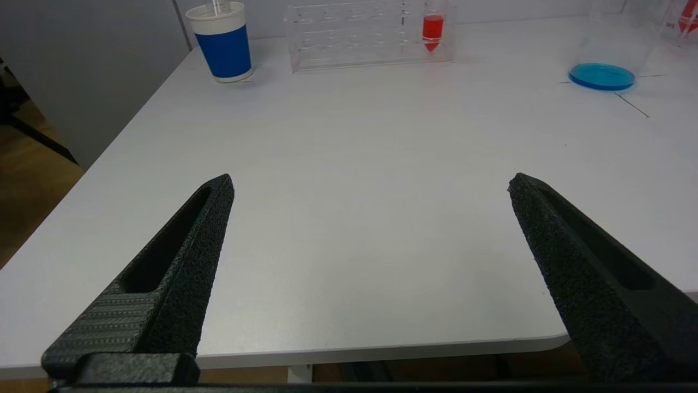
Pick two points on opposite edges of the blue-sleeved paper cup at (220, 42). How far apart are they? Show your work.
Actual size ~ 6.4 cm
Endpoints: (200, 45), (247, 39)
Apparent size = sqrt((247 - 200)**2 + (45 - 39)**2) = 47 px
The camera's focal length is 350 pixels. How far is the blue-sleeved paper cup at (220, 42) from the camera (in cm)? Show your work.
Distance = focal length * actual size / apparent size = 350 * 6.4 / 47 = 47.7 cm
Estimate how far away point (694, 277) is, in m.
0.233
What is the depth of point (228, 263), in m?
0.266
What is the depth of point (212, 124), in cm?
42.7
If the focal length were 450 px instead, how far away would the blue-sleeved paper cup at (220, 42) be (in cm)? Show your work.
Distance = focal length * actual size / apparent size = 450 * 6.4 / 47 = 61.3 cm
